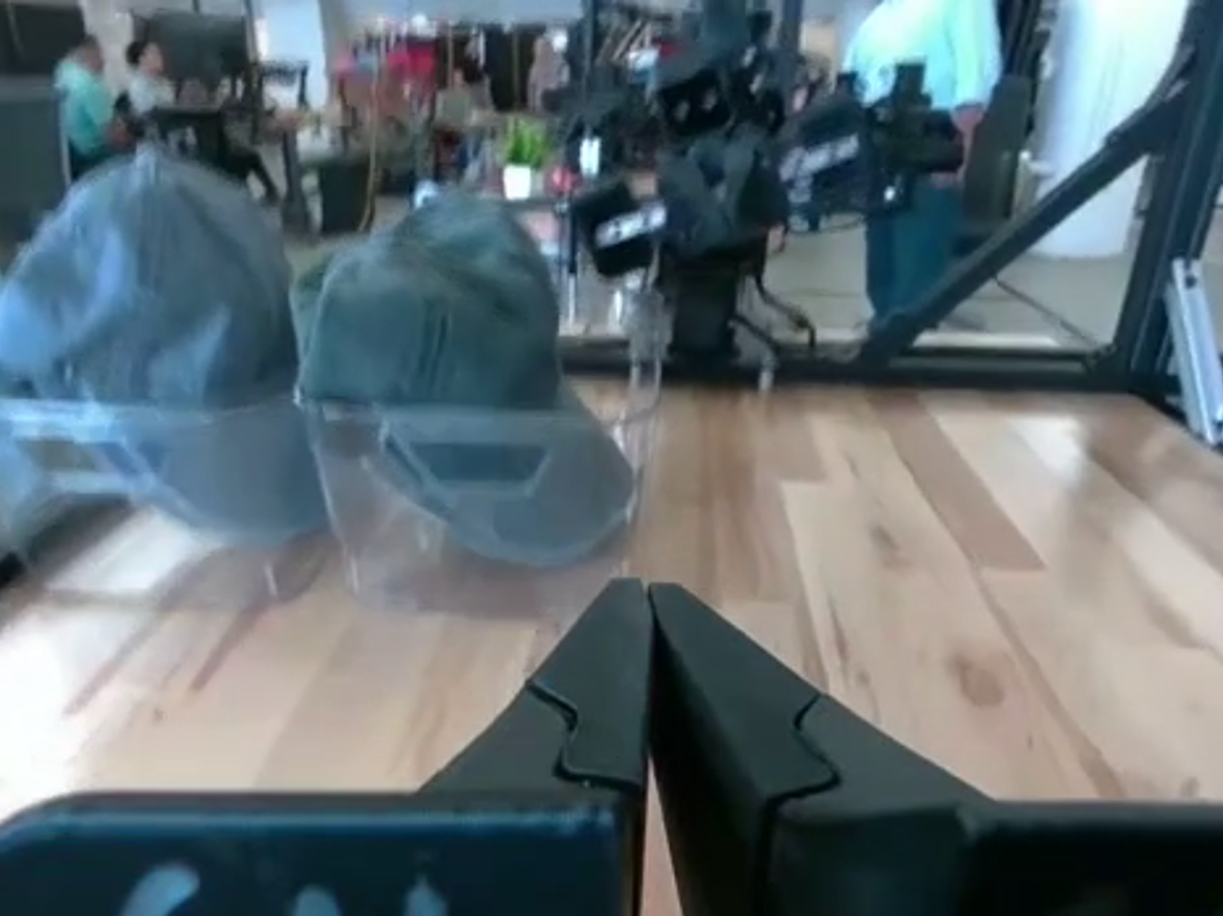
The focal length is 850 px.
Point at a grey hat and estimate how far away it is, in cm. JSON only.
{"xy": [429, 311], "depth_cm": 40.1}
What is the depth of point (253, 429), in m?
0.47
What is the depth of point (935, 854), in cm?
3.8
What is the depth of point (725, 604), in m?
0.41
